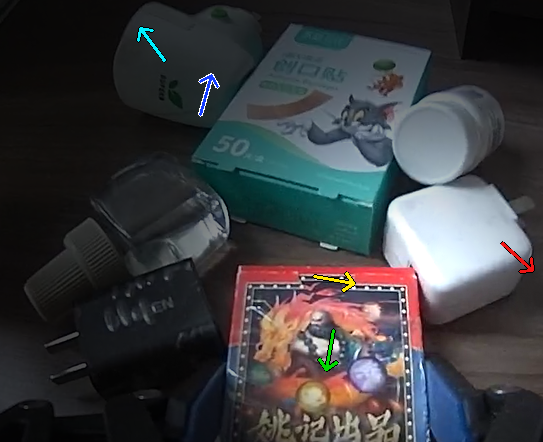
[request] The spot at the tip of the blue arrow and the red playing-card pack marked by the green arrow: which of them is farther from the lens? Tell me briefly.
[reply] The spot at the tip of the blue arrow is deeper.
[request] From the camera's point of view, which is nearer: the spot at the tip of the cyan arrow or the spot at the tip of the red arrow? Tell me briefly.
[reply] Going with the spot at the tip of the red arrow.
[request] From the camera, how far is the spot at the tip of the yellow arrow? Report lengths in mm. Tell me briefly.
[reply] Its depth is about 146 mm.
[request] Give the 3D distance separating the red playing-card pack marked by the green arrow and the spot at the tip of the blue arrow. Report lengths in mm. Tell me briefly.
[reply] It's about 135 mm.
